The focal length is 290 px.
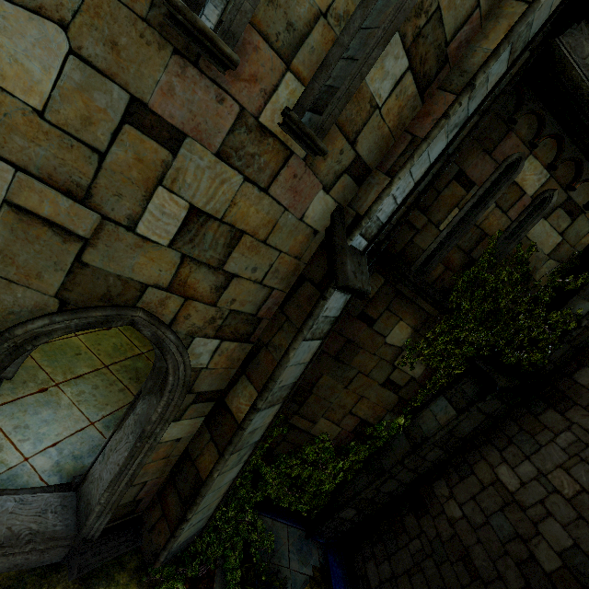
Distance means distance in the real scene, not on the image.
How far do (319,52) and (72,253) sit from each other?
258 cm

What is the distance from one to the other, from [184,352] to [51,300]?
127cm

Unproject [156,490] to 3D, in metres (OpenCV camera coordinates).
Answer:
(-2.20, 3.12, 4.70)

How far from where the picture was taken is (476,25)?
9.82 ft

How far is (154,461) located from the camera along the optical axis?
13.8 ft

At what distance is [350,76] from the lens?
8.50 feet

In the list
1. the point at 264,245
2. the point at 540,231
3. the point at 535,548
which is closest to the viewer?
the point at 264,245

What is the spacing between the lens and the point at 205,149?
2.41m

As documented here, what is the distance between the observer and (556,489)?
450 cm

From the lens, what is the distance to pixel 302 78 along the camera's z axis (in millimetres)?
2428

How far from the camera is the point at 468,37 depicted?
304cm

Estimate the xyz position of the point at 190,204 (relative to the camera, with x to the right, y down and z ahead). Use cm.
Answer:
(-90, -78, 257)

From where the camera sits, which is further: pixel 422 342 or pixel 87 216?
pixel 422 342

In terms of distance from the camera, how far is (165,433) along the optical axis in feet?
13.0

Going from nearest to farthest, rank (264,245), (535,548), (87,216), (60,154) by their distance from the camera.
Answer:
(60,154) < (87,216) < (264,245) < (535,548)

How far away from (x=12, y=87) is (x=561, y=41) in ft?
21.2

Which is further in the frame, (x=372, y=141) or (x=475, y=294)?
(x=475, y=294)

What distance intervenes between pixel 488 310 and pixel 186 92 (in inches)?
240

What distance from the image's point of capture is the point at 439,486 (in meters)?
5.80

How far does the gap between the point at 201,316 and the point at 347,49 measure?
2.94m

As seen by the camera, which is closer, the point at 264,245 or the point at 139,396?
the point at 264,245

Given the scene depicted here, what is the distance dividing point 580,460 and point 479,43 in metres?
5.84

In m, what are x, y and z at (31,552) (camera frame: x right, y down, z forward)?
(-3.44, 3.38, 3.86)
